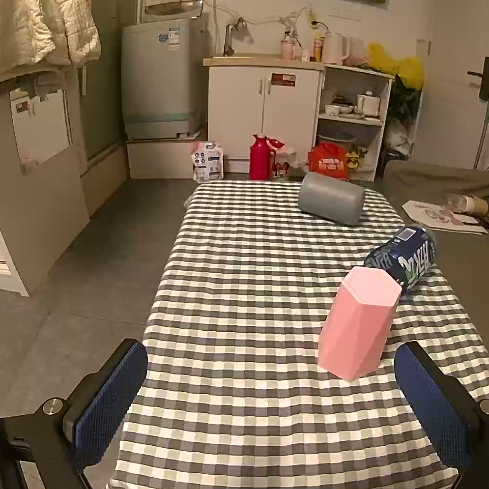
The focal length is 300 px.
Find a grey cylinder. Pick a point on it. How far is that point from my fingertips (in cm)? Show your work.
Where the fingertips would meet: pixel (269, 335), depth ≈ 13.1 cm
Grey cylinder: pixel (331, 198), depth ≈ 48.3 cm
Forward = object depth − fingertip depth = 48.3 − 13.1 = 35.2 cm
Right of the fingertips ≈ 10.0 cm
Down from the fingertips ≈ -13.0 cm
Distance = √(forward² + right² + down²) = √(35.2² + 10.0² + (-13.0)²) = 38.8 cm
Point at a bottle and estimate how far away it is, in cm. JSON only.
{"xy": [287, 45], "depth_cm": 161.2}
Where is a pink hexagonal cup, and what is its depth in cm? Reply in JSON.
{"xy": [356, 329], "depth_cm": 23.8}
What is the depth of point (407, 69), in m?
1.68
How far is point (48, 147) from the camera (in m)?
1.00
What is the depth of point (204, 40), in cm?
169.6
